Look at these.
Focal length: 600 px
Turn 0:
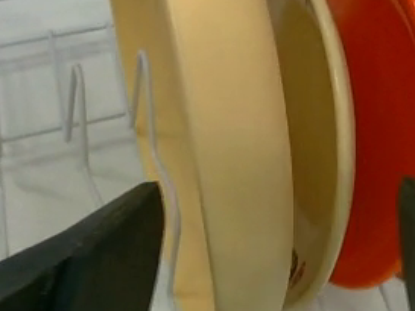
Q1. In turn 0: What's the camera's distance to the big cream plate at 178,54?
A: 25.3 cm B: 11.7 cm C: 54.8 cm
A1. B

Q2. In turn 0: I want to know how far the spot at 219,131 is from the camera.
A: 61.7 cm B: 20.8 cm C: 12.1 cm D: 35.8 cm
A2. C

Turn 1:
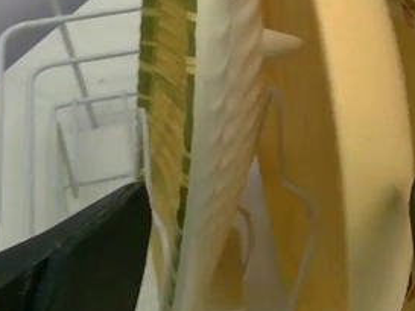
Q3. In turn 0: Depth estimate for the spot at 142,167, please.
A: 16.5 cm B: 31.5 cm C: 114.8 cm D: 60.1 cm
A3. B

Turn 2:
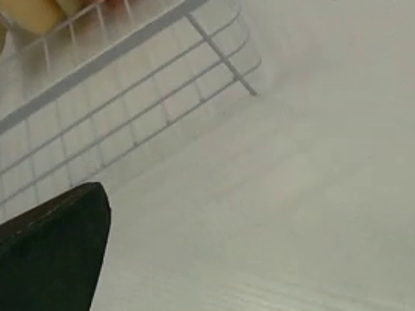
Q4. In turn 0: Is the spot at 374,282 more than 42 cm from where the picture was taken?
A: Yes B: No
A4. B

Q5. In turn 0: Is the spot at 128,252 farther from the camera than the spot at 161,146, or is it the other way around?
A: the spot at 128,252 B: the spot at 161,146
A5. B

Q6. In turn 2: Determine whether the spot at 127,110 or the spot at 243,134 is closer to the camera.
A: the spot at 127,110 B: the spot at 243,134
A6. B

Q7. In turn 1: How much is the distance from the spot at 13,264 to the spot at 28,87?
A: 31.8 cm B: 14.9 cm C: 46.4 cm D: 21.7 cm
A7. A

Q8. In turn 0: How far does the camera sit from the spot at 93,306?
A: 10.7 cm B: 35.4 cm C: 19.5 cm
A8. A

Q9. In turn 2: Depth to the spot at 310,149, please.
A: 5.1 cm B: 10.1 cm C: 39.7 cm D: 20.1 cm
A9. C

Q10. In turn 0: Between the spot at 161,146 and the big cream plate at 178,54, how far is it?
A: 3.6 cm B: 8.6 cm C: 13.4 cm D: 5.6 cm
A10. C

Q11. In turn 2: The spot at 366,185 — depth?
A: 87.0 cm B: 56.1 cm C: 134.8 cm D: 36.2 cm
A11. D

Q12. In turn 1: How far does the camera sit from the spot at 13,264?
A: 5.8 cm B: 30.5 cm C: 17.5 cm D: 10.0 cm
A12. D

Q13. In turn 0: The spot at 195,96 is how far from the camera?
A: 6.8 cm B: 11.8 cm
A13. B

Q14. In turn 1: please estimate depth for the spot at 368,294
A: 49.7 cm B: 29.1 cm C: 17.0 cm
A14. C

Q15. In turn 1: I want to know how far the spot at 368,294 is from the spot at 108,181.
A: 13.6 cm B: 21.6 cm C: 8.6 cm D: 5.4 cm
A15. B

